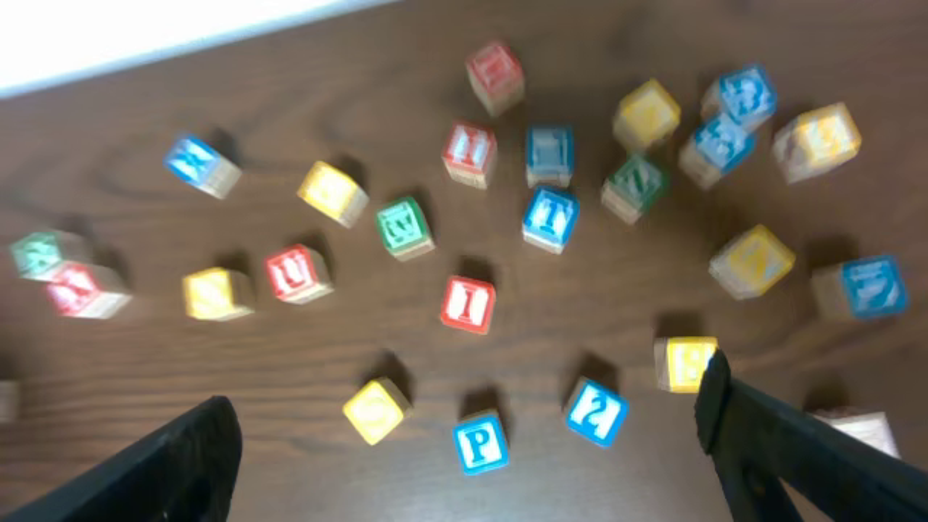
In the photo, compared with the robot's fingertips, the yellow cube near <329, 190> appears higher.
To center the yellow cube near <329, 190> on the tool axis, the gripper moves 9.4 centimeters left and 2.3 centimeters down.
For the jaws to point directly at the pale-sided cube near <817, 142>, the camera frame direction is up.
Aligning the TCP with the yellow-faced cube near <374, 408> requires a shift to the left.
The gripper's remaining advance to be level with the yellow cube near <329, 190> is 25.2 centimeters.
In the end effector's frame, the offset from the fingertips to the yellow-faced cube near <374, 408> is 5.6 centimeters left, 14.5 centimeters down and 16.6 centimeters forward.
